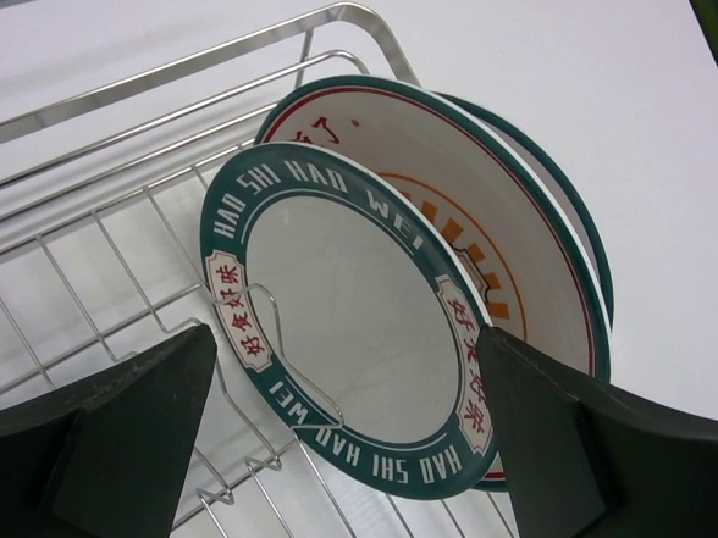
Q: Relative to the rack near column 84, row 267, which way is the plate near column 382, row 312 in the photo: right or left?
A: right
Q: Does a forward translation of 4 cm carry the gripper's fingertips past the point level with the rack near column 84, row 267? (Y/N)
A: N.
